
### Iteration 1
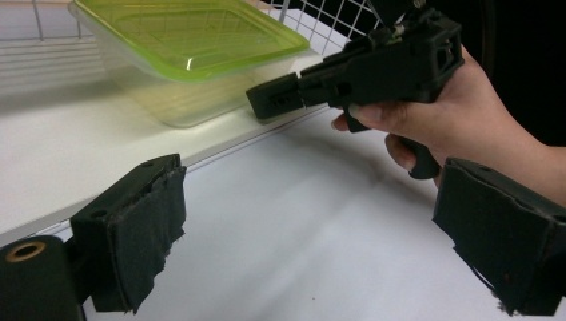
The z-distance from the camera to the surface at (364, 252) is 8 in.
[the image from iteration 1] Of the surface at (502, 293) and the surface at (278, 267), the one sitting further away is the surface at (278, 267).

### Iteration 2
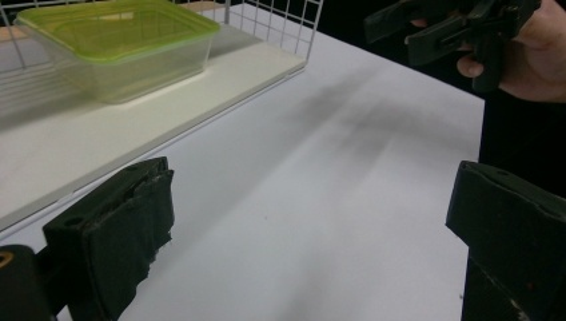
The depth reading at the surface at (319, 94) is 15 in.
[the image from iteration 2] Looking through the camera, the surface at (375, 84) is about 17 in away.
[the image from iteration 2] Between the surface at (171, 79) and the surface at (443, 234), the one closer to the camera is the surface at (443, 234).
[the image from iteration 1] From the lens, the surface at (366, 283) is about 7 in away.
